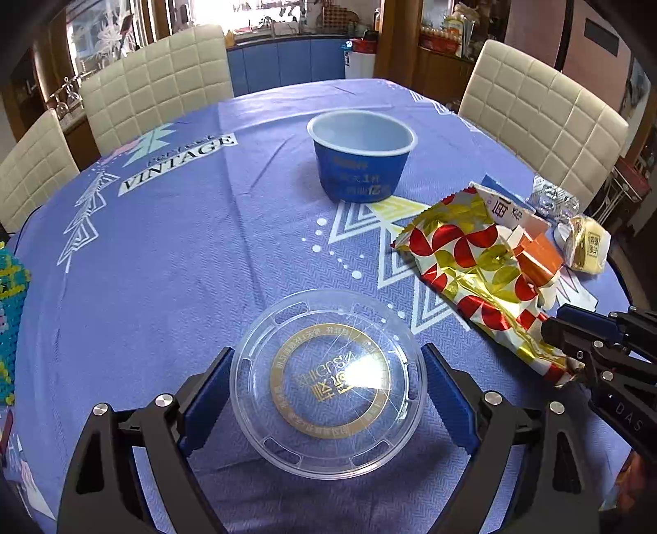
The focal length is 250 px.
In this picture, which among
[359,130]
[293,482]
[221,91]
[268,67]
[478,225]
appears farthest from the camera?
[268,67]

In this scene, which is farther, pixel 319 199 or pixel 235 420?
pixel 319 199

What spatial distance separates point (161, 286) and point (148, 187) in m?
0.15

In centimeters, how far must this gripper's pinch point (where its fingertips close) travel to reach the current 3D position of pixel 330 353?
1.6

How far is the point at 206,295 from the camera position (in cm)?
15.0

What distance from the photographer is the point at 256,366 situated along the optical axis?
11.1 cm

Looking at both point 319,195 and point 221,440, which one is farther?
point 319,195

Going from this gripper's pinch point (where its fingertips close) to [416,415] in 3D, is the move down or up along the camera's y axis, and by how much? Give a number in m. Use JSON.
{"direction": "down", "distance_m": 0.025}

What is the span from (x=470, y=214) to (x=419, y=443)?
0.13 metres

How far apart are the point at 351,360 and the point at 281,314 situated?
0.04m

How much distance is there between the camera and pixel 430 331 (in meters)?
0.14

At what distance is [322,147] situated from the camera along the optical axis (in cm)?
15.6

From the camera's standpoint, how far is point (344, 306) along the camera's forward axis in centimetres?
12.2

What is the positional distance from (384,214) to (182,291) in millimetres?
159

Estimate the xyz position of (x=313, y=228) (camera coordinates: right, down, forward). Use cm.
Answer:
(-1.1, -3.6, 17.9)

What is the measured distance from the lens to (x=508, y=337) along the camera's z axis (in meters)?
0.12

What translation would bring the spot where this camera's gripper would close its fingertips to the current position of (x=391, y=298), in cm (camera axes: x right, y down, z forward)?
(3.9, -2.3, 2.0)

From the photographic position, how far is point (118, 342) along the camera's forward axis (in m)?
0.13

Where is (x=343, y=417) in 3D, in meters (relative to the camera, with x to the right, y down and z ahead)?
(0.007, 0.061, 0.100)

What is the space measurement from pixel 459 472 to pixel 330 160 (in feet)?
0.70

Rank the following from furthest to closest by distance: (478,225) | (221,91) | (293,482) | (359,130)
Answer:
(221,91) → (359,130) → (478,225) → (293,482)

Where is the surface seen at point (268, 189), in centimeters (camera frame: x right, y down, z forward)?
(-5.2, -7.8, 20.4)

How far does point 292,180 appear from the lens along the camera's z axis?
210 millimetres

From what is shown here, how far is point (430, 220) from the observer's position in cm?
14.7

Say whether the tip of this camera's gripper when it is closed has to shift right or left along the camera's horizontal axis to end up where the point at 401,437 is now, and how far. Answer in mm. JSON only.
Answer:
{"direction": "right", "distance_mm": 32}

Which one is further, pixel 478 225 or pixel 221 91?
pixel 221 91

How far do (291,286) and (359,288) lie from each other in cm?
4.2
